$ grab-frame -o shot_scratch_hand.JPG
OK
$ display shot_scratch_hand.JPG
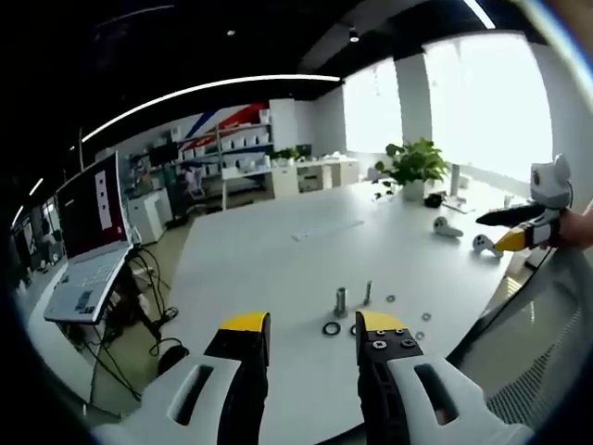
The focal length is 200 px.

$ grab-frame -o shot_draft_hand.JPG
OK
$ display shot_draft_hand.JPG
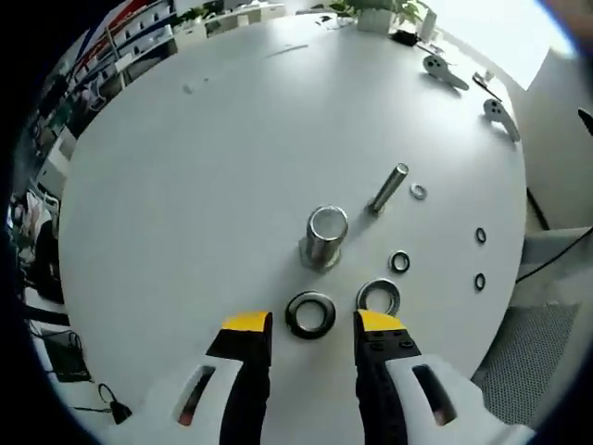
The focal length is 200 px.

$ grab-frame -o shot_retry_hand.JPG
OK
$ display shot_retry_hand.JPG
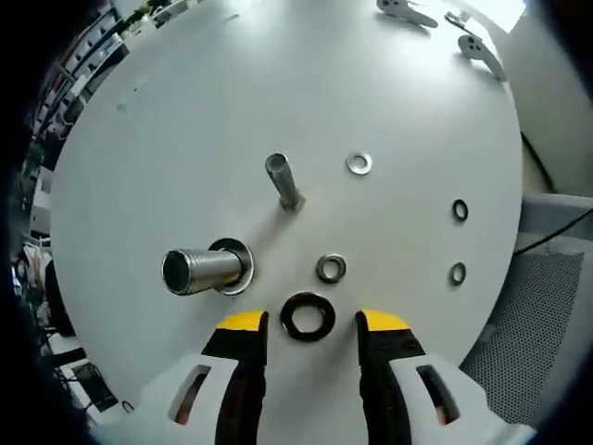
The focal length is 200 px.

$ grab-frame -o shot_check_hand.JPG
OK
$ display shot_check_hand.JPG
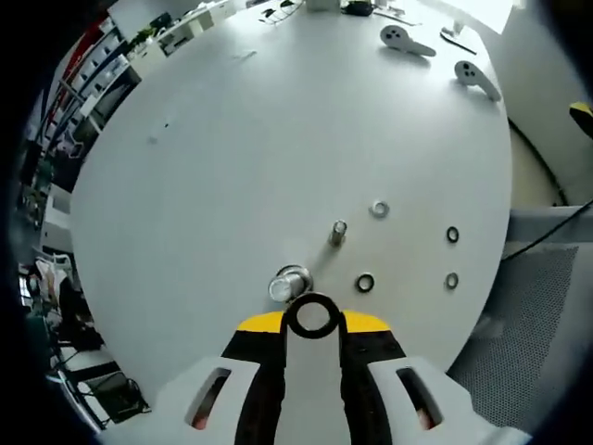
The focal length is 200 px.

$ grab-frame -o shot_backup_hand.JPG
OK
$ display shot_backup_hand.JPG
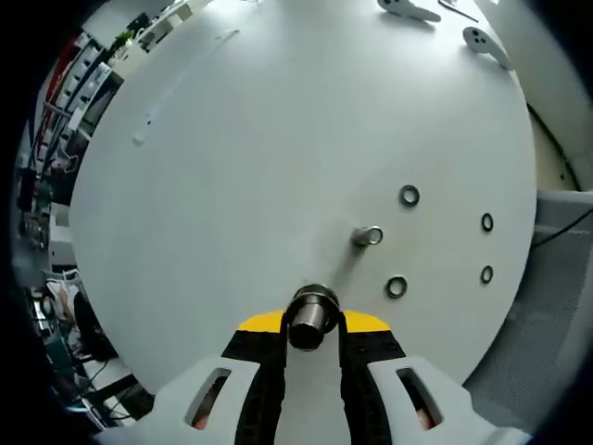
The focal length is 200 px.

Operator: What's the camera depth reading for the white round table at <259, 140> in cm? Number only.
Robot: 18.1
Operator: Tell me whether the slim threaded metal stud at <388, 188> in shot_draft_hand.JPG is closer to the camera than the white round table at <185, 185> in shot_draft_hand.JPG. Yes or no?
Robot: yes
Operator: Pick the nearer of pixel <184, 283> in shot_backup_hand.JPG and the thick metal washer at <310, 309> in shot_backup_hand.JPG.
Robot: thick metal washer at <310, 309> in shot_backup_hand.JPG
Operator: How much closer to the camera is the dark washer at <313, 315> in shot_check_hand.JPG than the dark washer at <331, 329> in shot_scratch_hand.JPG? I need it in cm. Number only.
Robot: 15.6
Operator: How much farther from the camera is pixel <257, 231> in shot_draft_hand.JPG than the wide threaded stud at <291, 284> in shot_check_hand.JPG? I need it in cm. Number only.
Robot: 2.4
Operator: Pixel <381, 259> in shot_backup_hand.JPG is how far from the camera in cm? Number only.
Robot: 15.4
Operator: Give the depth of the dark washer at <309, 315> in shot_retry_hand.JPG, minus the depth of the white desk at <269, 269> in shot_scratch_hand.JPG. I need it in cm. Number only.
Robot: -42.0
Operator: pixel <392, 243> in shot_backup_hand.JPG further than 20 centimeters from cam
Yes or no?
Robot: no
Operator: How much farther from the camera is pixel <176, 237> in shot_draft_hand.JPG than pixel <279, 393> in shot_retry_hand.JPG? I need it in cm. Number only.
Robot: 4.0
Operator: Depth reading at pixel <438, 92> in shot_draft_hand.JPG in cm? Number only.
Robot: 27.6
